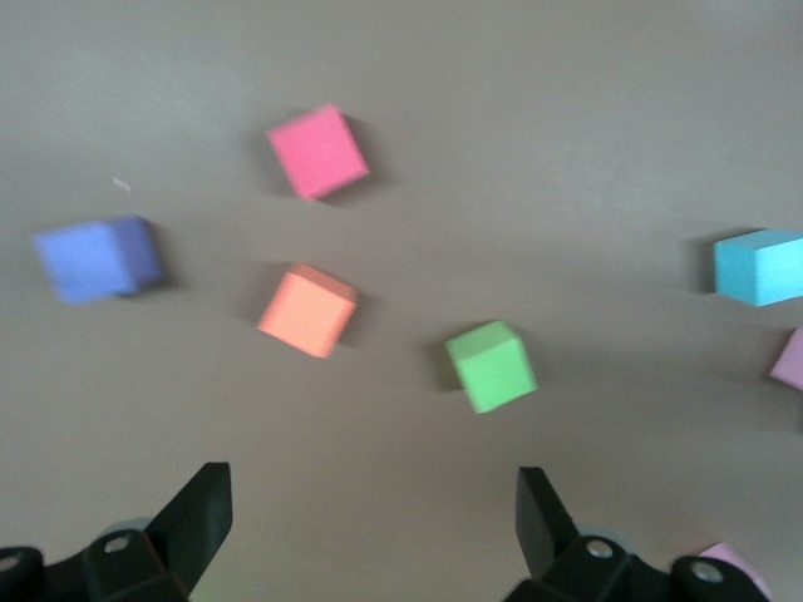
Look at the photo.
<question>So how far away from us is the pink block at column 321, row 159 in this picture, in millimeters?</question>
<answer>398 millimeters</answer>
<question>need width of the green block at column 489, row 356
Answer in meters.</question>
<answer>0.066 meters</answer>
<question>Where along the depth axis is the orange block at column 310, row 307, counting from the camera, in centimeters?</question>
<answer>42.7 centimeters</answer>
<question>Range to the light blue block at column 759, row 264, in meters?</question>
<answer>0.458 meters</answer>
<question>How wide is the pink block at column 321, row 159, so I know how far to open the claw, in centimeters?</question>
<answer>6.1 centimeters</answer>
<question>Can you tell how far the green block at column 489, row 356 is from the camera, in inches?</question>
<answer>18.0 inches</answer>
